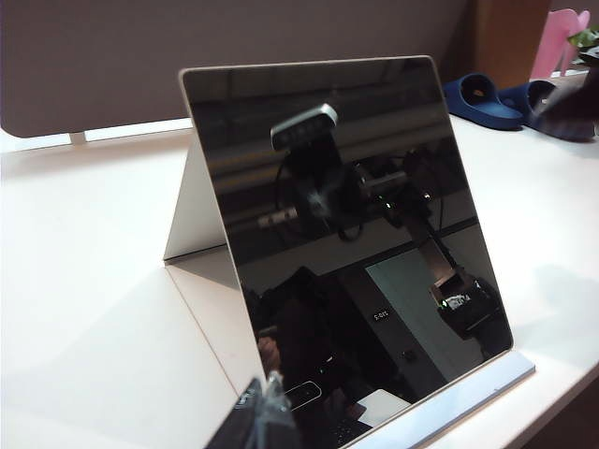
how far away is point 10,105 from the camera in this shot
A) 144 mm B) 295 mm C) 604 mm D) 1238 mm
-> C
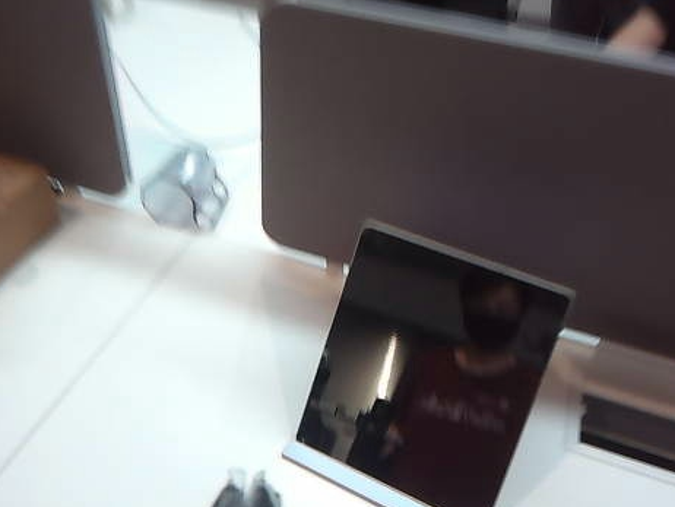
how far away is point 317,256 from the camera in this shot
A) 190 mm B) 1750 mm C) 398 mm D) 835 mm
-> D
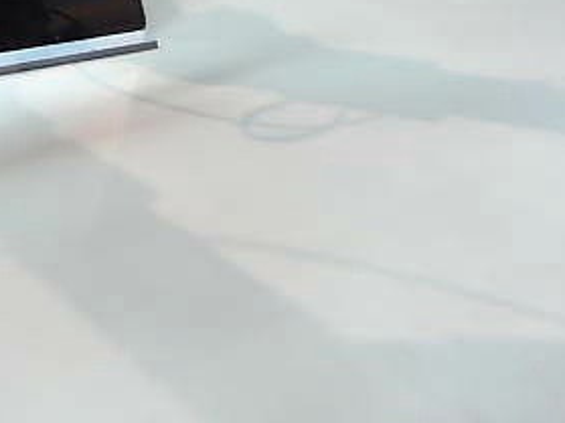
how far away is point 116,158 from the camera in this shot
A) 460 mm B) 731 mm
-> A
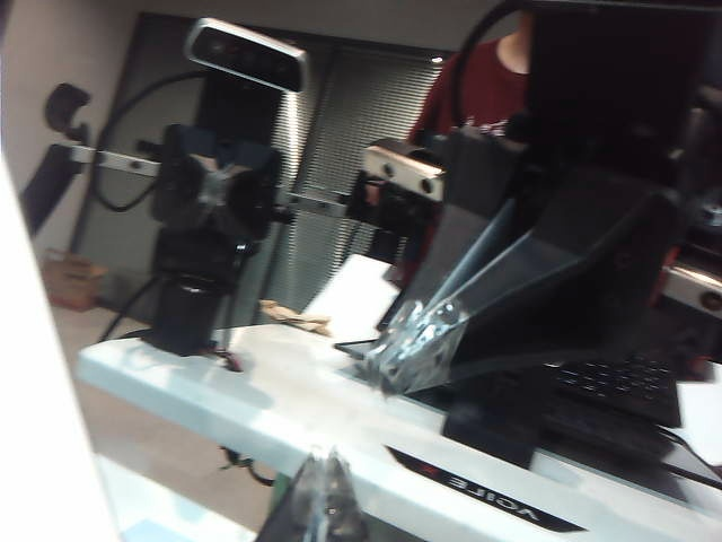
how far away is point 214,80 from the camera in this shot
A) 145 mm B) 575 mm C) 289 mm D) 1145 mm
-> C
